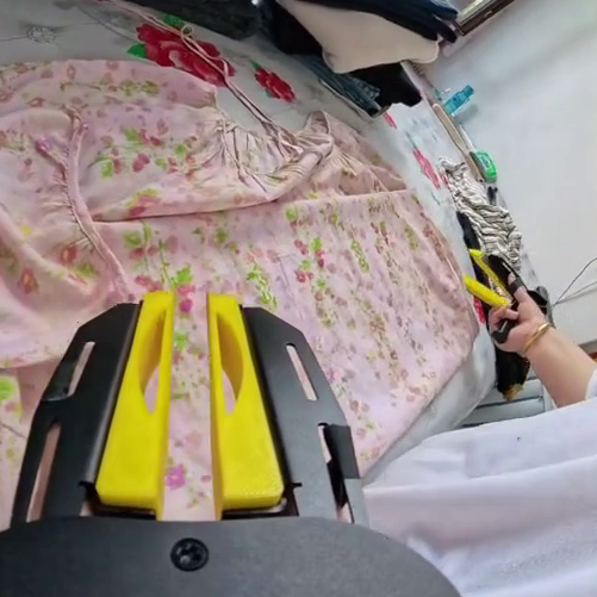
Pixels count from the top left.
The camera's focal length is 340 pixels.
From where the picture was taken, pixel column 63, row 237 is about 171 millimeters away.
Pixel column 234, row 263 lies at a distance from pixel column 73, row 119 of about 182 millimeters.
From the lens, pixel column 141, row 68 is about 270 millimeters away.
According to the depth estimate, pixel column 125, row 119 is 244 millimeters from the camera.
